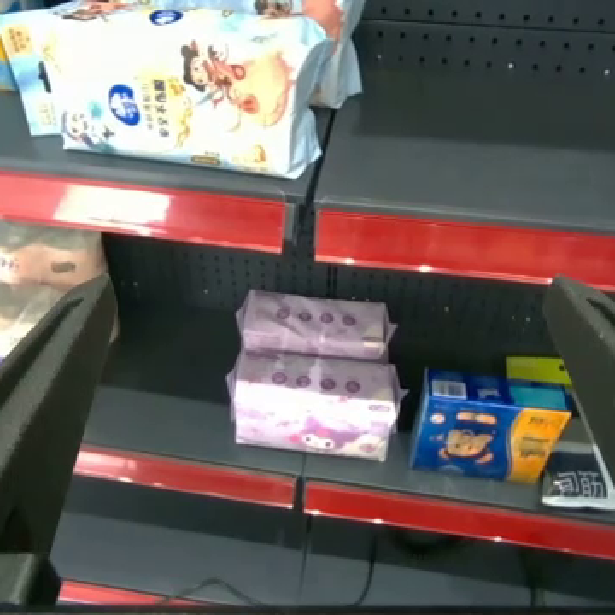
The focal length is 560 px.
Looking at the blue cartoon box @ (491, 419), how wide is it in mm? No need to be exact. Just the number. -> 157
